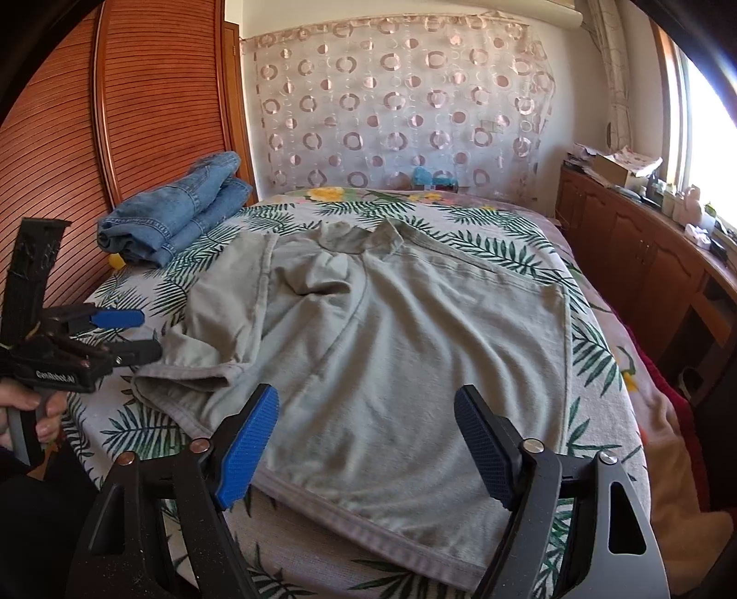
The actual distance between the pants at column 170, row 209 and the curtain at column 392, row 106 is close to 187.7 centimeters.
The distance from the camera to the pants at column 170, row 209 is 35.4 centimeters.
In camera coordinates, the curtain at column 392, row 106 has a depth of 162.5 centimeters.
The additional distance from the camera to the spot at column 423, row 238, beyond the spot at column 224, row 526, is 29.9 centimeters.
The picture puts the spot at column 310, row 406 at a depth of 17.5 centimeters.
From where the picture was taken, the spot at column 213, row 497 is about 5.5 centimeters away.
